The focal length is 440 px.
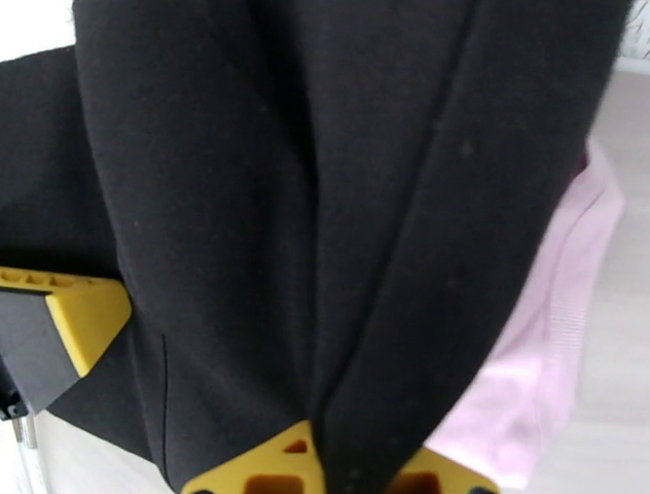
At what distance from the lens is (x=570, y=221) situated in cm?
18.6

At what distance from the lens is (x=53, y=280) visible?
15.0cm

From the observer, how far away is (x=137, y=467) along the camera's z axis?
312 mm

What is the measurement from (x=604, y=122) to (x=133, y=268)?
222 millimetres

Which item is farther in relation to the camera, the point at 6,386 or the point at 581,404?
the point at 581,404

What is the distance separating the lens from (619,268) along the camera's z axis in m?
0.17

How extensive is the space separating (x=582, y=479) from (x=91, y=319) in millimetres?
239

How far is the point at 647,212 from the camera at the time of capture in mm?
165

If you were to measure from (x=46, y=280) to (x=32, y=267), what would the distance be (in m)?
0.03

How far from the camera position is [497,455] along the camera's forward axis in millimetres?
186

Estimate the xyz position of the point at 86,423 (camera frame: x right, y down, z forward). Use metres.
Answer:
(-0.125, 0.093, 0.184)

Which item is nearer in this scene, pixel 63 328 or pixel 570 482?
pixel 63 328

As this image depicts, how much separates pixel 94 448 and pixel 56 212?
30.8cm

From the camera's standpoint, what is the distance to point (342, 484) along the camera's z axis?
0.07 metres

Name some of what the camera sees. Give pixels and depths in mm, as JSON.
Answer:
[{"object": "mauve-pink shirt", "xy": [546, 340], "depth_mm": 184}]

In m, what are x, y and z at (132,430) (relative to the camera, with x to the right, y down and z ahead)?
(-0.096, 0.091, 0.183)

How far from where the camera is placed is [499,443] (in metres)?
0.19

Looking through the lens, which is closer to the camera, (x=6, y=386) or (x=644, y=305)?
(x=6, y=386)
